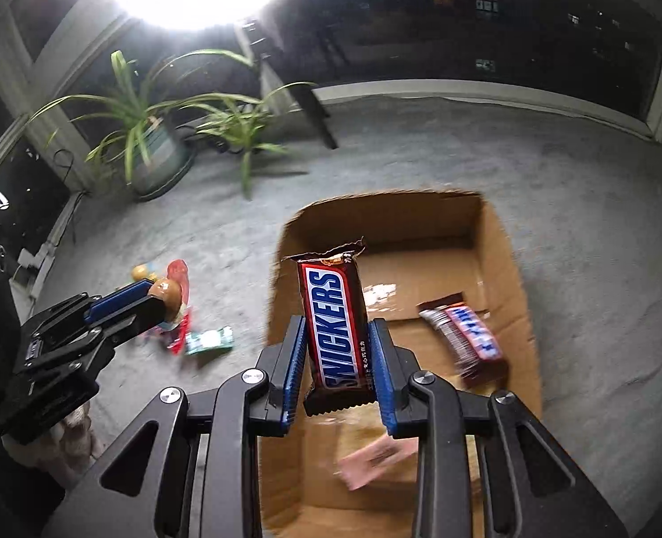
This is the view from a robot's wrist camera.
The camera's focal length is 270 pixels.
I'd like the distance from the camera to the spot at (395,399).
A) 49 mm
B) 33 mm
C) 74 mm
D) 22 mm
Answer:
C
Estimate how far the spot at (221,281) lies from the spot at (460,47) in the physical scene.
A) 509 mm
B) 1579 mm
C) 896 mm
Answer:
A
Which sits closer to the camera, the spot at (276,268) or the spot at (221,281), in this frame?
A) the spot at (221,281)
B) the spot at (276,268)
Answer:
B
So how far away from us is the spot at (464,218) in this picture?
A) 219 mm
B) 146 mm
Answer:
A
